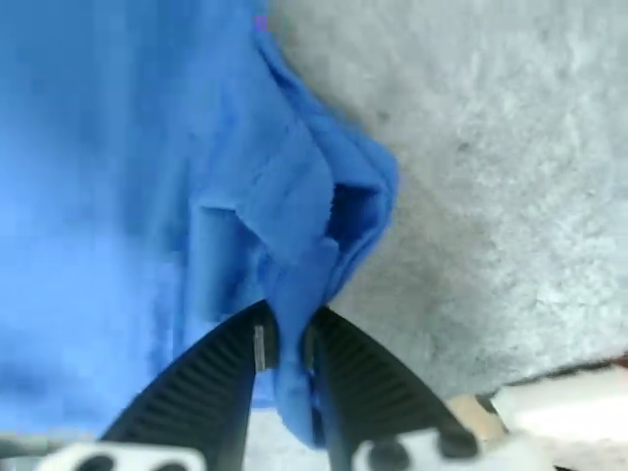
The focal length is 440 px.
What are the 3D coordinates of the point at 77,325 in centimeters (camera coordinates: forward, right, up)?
(14.4, -7.6, -2.9)

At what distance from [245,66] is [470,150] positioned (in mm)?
72

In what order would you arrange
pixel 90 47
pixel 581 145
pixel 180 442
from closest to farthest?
pixel 180 442 → pixel 90 47 → pixel 581 145

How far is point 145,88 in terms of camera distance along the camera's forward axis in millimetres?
117

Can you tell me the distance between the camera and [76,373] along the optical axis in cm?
15.1

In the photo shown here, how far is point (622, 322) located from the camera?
17.1cm

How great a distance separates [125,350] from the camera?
0.15 metres

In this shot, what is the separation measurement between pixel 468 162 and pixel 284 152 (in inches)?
2.36

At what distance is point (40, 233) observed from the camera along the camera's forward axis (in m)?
0.13

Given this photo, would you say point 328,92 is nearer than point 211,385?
No

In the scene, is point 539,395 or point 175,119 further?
point 539,395

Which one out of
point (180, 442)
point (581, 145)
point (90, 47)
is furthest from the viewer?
point (581, 145)

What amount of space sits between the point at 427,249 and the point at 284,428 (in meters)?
0.10

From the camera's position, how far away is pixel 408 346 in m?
0.17

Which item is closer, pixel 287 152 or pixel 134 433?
pixel 134 433

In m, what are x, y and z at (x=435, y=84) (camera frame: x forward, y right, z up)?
(0.127, 0.035, 0.044)

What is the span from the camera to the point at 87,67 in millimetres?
113

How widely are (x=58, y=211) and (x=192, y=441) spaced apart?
0.08 meters

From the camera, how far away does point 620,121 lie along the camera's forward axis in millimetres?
136

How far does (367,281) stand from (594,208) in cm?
8.0

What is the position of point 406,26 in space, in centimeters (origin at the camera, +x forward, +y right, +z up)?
(11.9, 2.5, 5.7)

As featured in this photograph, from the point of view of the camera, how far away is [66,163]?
4.81 inches

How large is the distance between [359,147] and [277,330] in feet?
0.18
